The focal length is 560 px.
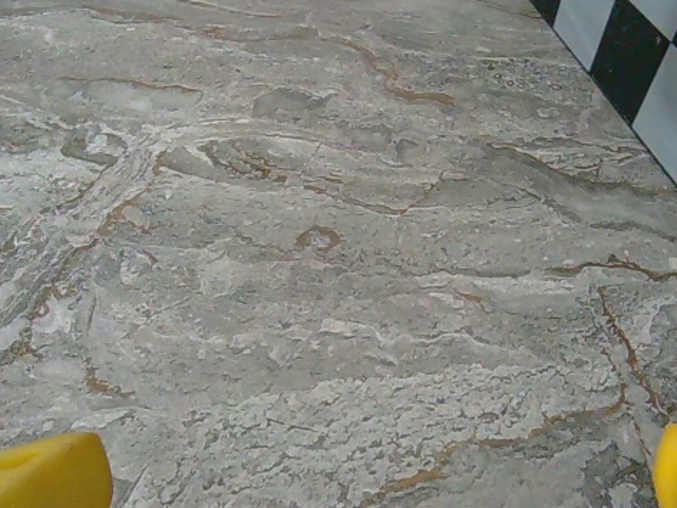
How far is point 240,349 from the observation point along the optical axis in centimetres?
17.3

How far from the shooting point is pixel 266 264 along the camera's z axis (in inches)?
7.58

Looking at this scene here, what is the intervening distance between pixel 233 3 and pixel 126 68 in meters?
0.072

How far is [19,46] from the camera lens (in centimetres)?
27.9

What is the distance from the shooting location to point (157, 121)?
24.1 cm

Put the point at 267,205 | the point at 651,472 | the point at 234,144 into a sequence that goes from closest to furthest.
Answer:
the point at 651,472
the point at 267,205
the point at 234,144

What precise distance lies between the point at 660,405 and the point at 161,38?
26.7 centimetres

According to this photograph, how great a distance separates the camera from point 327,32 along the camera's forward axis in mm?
281

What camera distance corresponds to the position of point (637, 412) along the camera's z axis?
15.5 centimetres

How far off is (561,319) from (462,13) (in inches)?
7.36

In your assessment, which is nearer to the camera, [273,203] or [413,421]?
[413,421]

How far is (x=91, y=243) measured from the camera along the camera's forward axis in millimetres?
201

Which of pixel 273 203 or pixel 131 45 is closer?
pixel 273 203

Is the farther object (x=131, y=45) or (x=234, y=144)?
(x=131, y=45)

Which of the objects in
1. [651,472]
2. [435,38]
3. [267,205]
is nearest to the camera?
[651,472]

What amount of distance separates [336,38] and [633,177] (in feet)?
0.507

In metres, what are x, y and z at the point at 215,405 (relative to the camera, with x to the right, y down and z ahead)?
(-0.035, 0.043, 0.163)

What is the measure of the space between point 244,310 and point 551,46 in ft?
0.660

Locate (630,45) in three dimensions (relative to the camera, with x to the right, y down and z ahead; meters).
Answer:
(0.120, -0.086, 0.219)

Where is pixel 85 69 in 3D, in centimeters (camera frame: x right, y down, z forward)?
(-11.7, -8.6, 26.6)

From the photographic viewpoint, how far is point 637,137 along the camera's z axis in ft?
0.738

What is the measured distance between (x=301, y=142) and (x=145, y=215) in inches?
2.65

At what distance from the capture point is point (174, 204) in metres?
0.211
